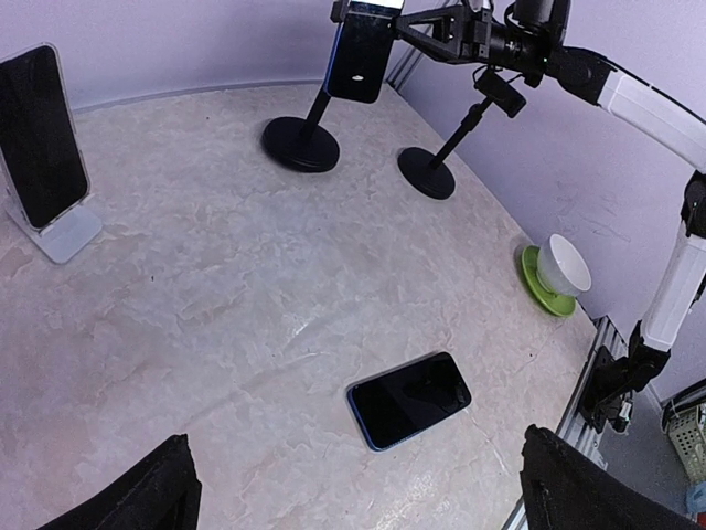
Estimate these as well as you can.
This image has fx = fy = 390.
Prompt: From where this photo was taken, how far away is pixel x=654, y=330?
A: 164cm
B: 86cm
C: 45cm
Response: C

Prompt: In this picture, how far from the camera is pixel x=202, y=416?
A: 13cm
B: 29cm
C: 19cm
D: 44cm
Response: B

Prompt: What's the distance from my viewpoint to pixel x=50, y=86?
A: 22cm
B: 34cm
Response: A

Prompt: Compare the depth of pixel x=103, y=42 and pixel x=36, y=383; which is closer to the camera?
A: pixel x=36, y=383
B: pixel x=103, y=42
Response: A

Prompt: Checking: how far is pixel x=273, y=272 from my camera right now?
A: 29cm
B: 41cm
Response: B

